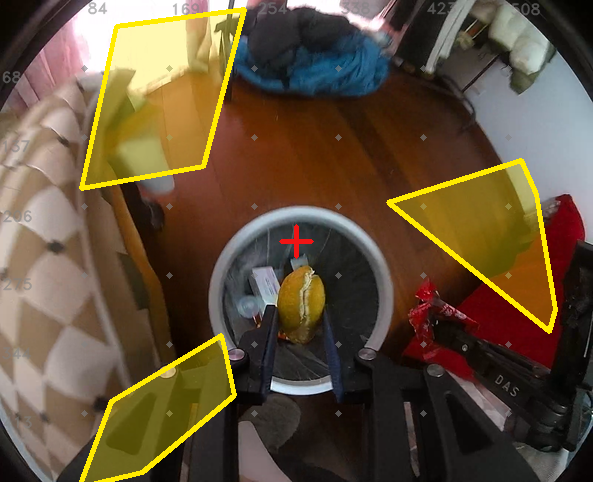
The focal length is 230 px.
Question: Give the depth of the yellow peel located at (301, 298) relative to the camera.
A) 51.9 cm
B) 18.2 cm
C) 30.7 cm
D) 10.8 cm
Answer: D

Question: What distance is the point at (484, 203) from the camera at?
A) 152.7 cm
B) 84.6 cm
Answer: B

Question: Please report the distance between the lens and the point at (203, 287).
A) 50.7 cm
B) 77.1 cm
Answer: A

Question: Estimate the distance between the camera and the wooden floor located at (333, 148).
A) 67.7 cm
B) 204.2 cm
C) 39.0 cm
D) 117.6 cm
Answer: A

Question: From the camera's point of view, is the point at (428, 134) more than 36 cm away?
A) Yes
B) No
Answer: A

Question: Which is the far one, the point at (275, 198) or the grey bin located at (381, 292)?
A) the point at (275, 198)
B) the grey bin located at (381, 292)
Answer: A

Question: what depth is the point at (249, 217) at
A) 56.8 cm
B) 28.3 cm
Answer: A

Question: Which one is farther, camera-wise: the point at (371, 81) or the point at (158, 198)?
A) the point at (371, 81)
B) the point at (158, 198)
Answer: A

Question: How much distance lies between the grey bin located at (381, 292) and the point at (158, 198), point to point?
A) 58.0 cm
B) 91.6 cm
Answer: A

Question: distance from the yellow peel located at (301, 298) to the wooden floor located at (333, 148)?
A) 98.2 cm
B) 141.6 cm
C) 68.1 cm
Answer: C

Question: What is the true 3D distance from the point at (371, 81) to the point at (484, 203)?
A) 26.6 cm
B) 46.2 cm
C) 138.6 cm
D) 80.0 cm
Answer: D

